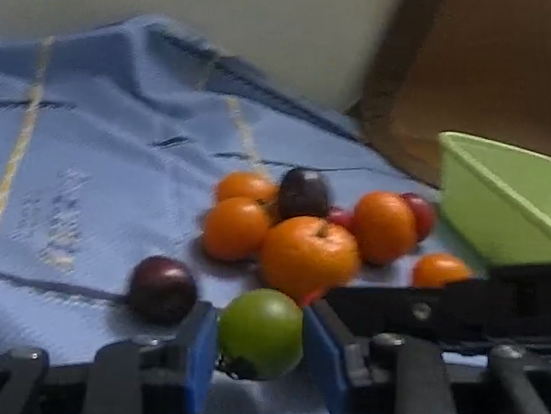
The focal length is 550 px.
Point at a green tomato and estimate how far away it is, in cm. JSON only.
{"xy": [261, 327], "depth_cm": 15.5}
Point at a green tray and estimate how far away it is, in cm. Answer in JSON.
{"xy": [518, 204], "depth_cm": 29.2}
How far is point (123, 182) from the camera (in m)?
0.278
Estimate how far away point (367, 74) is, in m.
0.517
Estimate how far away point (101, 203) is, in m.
0.252
